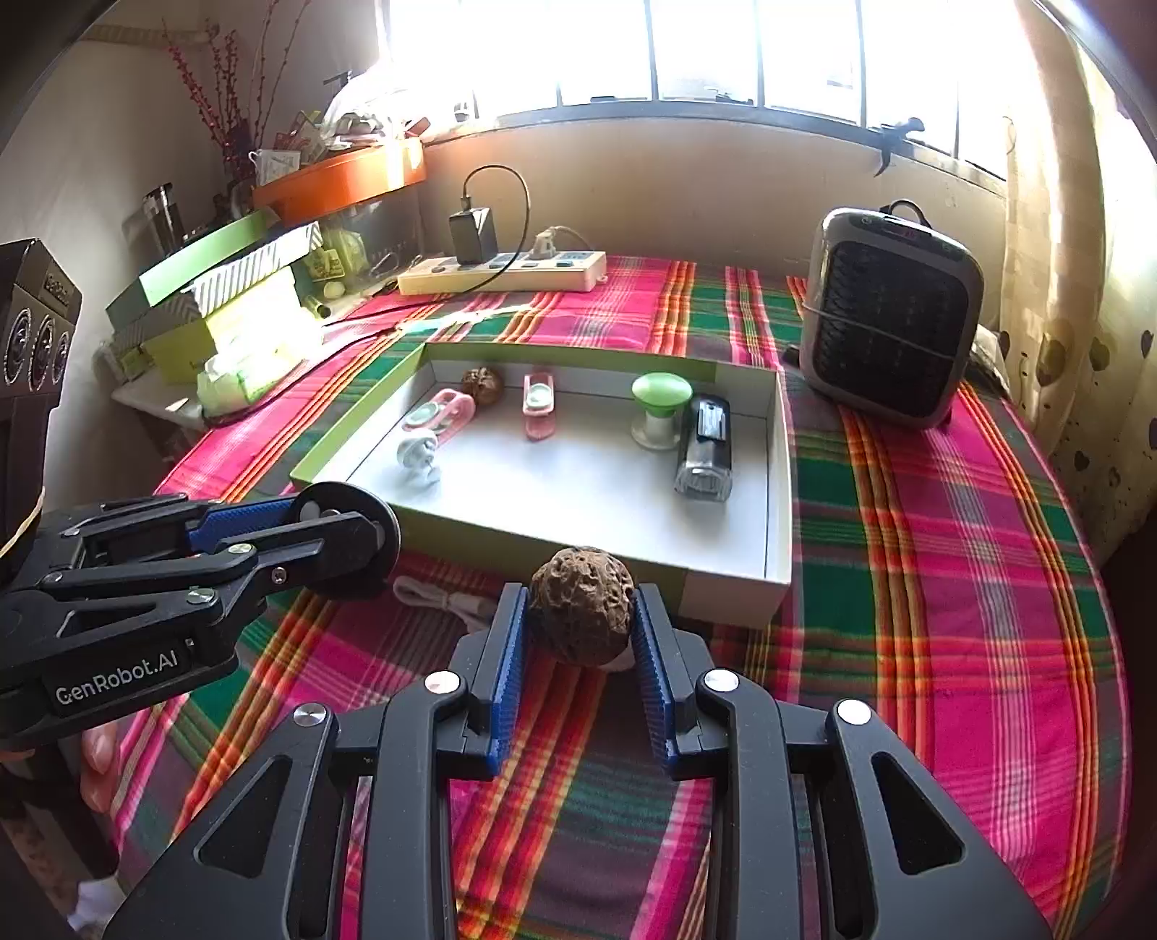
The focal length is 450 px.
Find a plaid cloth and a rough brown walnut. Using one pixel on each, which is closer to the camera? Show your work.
Plaid cloth: pixel (946, 599), depth ~ 15.5 cm
Rough brown walnut: pixel (580, 595), depth ~ 10.2 cm
Compare the depths: 10.2 < 15.5
Closer to the camera: rough brown walnut
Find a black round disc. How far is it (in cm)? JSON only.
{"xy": [315, 500], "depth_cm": 13.8}
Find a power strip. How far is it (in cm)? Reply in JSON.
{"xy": [572, 269], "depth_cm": 41.9}
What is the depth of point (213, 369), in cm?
30.9
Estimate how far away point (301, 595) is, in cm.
19.2
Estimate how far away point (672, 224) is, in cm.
52.2
